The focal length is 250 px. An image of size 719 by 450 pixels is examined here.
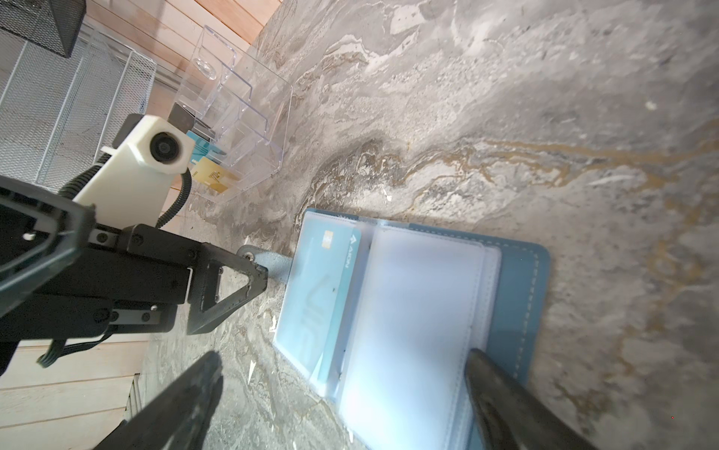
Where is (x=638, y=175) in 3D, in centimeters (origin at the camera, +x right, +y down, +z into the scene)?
(9.5, -1.3, 8.0)

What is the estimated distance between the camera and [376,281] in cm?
13.0

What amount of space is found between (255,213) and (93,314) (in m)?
0.172

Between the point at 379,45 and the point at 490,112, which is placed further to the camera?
the point at 379,45

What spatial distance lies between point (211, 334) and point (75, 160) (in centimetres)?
52.5

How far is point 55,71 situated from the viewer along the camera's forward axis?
513 mm

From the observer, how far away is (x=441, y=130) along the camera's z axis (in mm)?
137

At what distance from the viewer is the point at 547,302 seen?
0.089 metres

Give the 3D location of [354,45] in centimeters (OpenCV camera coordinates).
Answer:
(1.1, -14.4, 22.1)

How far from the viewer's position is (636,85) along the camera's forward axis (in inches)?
3.35

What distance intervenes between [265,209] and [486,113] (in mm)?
227

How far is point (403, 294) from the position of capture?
0.383 ft

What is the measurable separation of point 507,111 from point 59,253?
186 mm

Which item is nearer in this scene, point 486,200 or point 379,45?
point 486,200

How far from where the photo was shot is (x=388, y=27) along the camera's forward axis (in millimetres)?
191

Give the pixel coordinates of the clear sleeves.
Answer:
[420, 311]

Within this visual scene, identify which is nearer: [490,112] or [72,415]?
[490,112]

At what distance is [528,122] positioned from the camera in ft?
0.349
